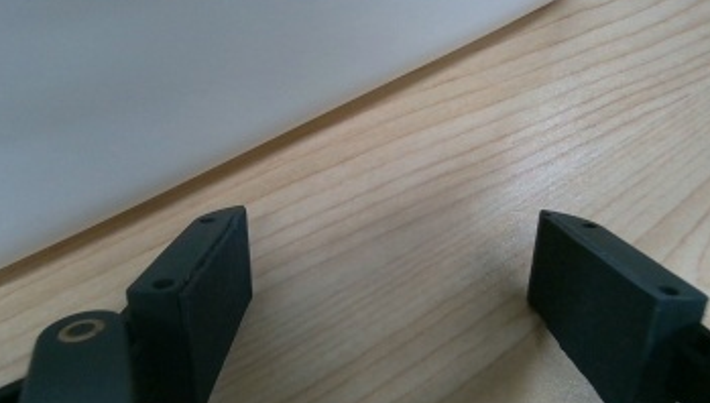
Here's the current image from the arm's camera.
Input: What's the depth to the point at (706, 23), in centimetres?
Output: That's 16 centimetres.
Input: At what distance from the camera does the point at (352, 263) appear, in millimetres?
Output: Maybe 111 millimetres.
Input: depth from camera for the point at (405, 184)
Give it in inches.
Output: The point at (405, 184) sits about 5 inches away.
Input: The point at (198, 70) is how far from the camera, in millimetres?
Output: Approximately 96 millimetres.
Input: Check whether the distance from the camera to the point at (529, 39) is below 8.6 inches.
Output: yes
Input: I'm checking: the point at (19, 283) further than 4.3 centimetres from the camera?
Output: yes
